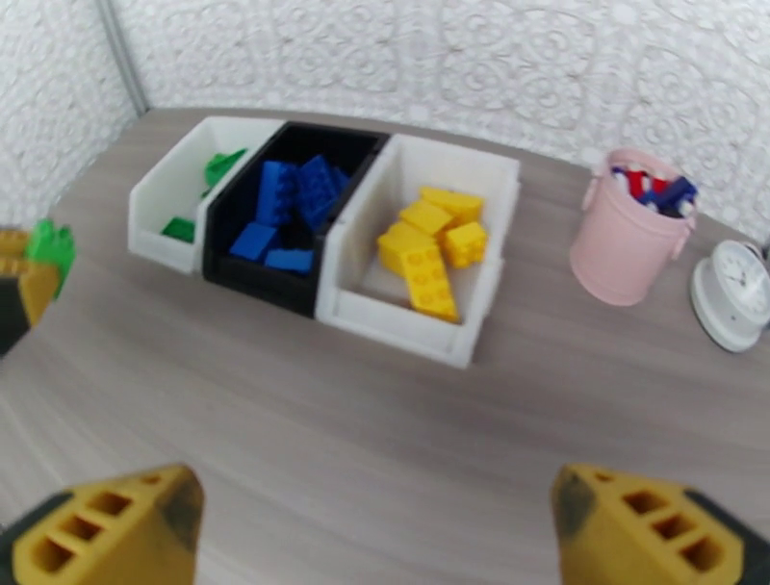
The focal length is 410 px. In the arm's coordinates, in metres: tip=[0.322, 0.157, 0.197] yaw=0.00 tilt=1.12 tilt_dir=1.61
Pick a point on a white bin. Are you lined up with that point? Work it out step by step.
White bin: at (404, 167)
Where the gripper would land, going straight down: (407, 531)
Error right in the image ≈ 0.011 m
Error up in the image ≈ 0.303 m
Image right, in the arm's axes = (cos(yaw), sin(yaw)) = (cos(0.00), sin(0.00)) = (1.000, 0.000)
Image up, in the arm's axes = (-sin(yaw), cos(yaw)) = (0.000, 1.000)
Move = error right × image right + error up × image up = 0.011 × (1.000, 0.000) + 0.303 × (0.000, 1.000) = (0.011, 0.303) m
Goal = tip + move = (0.322, 0.157) + (0.011, 0.303) = (0.333, 0.460) m
Length of the move = √(0.011² + 0.303²) = 0.303 m
Lined up (within 0.02 m)? 0.303 ≥ 0.02, so no
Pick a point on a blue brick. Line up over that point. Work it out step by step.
Blue brick: at (258, 239)
Where the gripper would land, going straight down: (407, 531)
Error right in the image ≈ -0.125 m
Error up in the image ≈ 0.239 m
Image right, in the arm's axes = (cos(yaw), sin(yaw)) = (cos(0.00), sin(0.00)) = (1.000, 0.000)
Image up, in the arm's axes = (-sin(yaw), cos(yaw)) = (0.000, 1.000)
Move = error right × image right + error up × image up = -0.125 × (1.000, 0.000) + 0.239 × (0.000, 1.000) = (-0.125, 0.239) m
Goal = tip + move = (0.322, 0.157) + (-0.125, 0.239) = (0.197, 0.396) m
Length of the move = √((-0.125)² + 0.239²) = 0.270 m
Already lined up (within 0.02 m)? 0.270 ≥ 0.02, so no
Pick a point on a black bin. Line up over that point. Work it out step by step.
Black bin: at (351, 151)
Where the gripper would land, going straight down: (407, 531)
Error right in the image ≈ -0.039 m
Error up in the image ≈ 0.325 m
Image right, in the arm's axes = (cos(yaw), sin(yaw)) = (cos(0.00), sin(0.00)) = (1.000, 0.000)
Image up, in the arm's axes = (-sin(yaw), cos(yaw)) = (0.000, 1.000)
Move = error right × image right + error up × image up = -0.039 × (1.000, 0.000) + 0.325 × (0.000, 1.000) = (-0.039, 0.325) m
Goal = tip + move = (0.322, 0.157) + (-0.039, 0.325) = (0.283, 0.482) m
Length of the move = √((-0.039)² + 0.325²) = 0.327 m
Already lined up (within 0.02 m)? 0.327 ≥ 0.02, so no
